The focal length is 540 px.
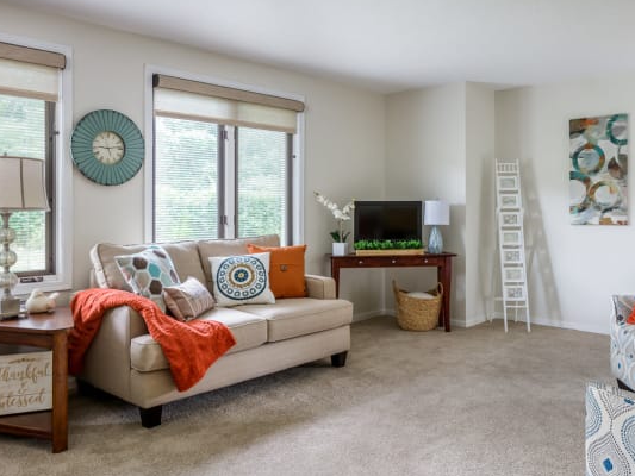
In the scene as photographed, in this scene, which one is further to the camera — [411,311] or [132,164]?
[411,311]

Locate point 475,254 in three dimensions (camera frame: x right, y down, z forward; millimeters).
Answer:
(1631, 166, 5622)

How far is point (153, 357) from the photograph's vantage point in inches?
112

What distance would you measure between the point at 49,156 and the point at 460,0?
281 centimetres

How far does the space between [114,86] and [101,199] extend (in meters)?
0.81

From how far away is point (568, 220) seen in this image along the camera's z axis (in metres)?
5.38

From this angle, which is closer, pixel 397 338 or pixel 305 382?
pixel 305 382

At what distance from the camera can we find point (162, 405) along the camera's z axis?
3.12 metres

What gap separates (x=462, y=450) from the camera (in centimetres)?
267

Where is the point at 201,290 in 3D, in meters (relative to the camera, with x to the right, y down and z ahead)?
(-0.74, 0.34, 3.48)

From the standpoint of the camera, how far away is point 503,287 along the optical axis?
545 cm

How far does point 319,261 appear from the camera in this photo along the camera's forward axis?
213 inches

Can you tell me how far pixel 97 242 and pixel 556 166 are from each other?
4.32m

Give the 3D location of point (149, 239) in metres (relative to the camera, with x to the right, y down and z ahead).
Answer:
(-1.25, 0.01, 4.03)

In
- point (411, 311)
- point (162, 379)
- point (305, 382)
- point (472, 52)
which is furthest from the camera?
point (411, 311)

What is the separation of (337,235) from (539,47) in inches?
92.6

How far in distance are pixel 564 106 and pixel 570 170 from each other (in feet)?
2.11

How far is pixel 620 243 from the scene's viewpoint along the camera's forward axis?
5095 mm

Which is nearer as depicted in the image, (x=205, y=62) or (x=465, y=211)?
(x=205, y=62)

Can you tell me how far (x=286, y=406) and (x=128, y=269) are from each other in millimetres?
1267

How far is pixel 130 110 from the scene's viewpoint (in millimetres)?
3911

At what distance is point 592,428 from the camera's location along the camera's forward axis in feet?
4.22

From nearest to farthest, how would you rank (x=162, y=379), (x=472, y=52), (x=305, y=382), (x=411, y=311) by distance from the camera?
(x=162, y=379) → (x=305, y=382) → (x=472, y=52) → (x=411, y=311)
